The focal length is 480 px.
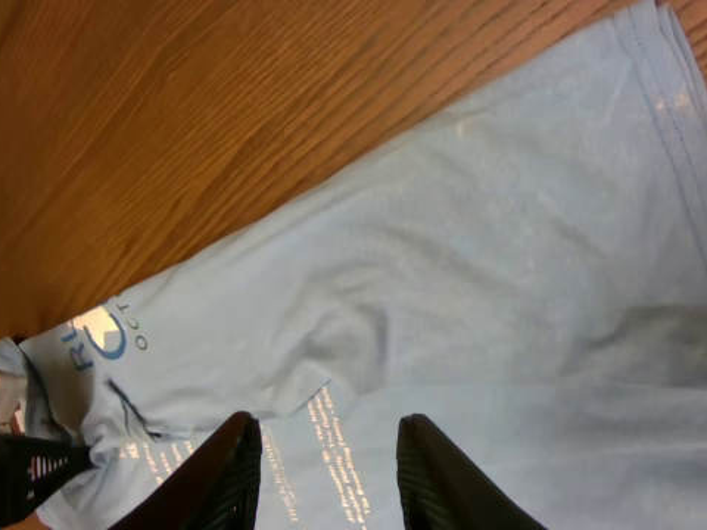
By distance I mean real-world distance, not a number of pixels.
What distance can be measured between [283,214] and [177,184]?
0.345ft

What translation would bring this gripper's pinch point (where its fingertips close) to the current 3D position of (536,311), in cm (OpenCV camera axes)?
(10.2, -1.0, 16.3)

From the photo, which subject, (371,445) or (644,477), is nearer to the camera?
(644,477)

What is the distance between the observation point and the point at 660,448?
24.1cm

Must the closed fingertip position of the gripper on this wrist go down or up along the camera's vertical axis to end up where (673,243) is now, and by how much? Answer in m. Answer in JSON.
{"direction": "up", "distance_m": 0.044}

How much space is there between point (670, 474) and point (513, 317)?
4.09 inches

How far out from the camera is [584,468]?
259mm

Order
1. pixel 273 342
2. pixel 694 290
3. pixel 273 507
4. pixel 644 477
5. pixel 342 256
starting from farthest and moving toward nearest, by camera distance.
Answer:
pixel 273 507 > pixel 273 342 > pixel 342 256 > pixel 644 477 > pixel 694 290

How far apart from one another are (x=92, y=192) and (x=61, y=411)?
25.7 cm

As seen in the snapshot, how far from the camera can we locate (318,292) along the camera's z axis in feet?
1.052

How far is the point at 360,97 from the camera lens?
285 mm

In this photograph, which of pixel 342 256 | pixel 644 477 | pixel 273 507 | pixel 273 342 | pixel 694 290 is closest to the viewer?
pixel 694 290

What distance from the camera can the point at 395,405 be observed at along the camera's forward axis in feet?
1.009

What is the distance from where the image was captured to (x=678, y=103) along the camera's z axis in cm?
21.6

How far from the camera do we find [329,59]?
0.953ft

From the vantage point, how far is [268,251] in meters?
0.335

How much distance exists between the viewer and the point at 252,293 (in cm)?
34.8

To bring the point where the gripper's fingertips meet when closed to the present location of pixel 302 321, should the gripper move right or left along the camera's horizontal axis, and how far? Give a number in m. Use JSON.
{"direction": "left", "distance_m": 0.030}

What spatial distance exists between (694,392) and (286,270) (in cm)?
23.6

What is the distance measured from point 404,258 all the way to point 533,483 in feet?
0.479

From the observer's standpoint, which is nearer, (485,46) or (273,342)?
(485,46)

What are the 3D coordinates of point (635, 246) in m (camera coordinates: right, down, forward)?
(0.133, -0.009, 0.233)

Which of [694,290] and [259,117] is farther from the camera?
[259,117]

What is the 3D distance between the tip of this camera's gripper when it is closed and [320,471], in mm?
277

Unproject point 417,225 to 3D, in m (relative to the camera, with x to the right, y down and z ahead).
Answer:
(0.037, -0.023, 0.281)

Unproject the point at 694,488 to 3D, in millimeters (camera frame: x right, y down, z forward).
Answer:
(164, 107, 238)

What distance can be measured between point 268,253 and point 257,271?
1.8cm
